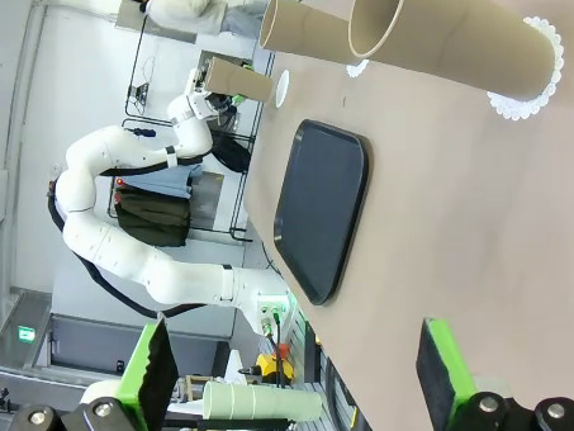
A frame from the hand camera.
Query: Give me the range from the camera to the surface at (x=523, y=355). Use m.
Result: Somewhere near 0.319 metres.
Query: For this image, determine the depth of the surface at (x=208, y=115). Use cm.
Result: 123.3 centimetres, roughly.
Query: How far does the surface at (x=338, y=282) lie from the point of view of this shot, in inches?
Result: The surface at (x=338, y=282) sits about 25.9 inches away.
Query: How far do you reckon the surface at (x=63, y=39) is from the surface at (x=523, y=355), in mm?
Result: About 4648 millimetres apart.
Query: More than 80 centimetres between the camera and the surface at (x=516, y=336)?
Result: no
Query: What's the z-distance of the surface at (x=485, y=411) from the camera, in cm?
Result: Looks like 9.5 centimetres.
